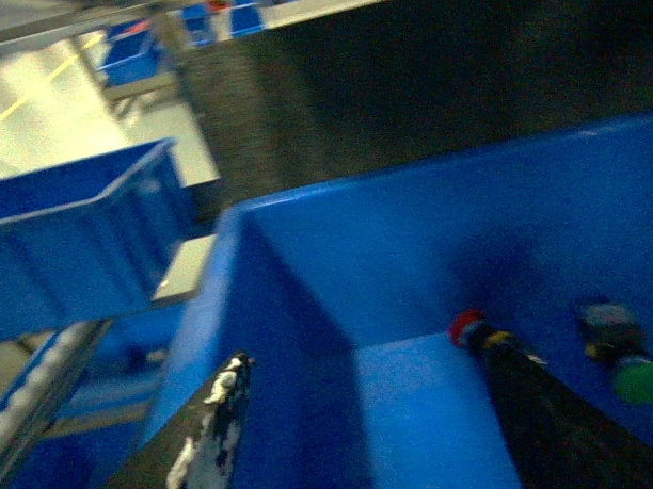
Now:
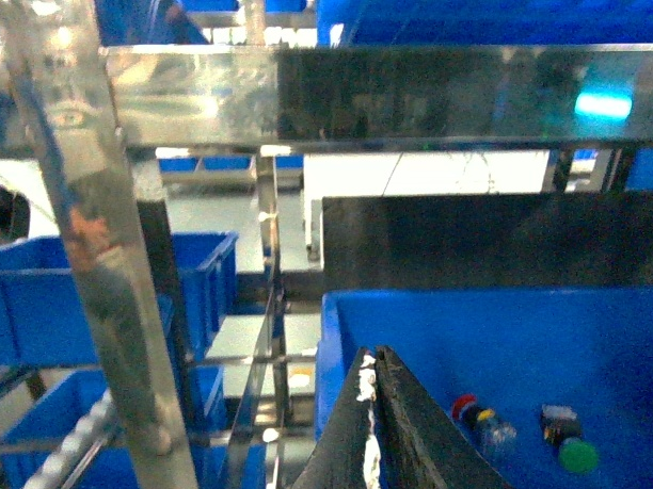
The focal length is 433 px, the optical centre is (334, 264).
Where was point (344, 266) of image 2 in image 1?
[247, 160]
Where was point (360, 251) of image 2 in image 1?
[265, 130]
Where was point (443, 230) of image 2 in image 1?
[391, 64]
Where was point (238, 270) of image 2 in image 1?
[189, 181]
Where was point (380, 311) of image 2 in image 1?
[318, 217]
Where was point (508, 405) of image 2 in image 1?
[532, 308]
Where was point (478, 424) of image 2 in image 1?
[487, 352]
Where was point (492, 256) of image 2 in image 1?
[482, 92]
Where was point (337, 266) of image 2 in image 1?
[237, 162]
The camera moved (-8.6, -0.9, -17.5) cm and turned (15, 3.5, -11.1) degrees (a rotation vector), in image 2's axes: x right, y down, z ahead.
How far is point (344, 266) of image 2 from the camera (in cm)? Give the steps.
Same point in image 1: (247, 160)
Lens distortion: small
Without the rotation = (247, 160) rotated by (-15, -3.5, 11.1) degrees = (233, 257)
Parallax in x = 233 - 344 = -111 px
Pixels from centre = 233 - 334 = -101 px
Depth = (focal length * move right - pixels from centre * move ahead) / parallax = (433 * (-8.6) - (-101) * (-17.5)) / (-111) = (-3723.8 - 1767.5) / (-111) = -5491.3 / (-111) = 49.5 cm
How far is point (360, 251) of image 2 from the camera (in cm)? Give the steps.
Same point in image 1: (265, 130)
Lens distortion: small
Without the rotation = (265, 130) rotated by (-15, -3.5, 11.1) degrees = (257, 233)
Parallax in x = 257 - 360 = -103 px
Pixels from centre = 257 - 334 = -77 px
Depth = (focal length * move right - pixels from centre * move ahead) / parallax = (433 * (-8.6) - (-77) * (-17.5)) / (-103) = (-3723.8 - 1347.5) / (-103) = -5071.3 / (-103) = 49.2 cm
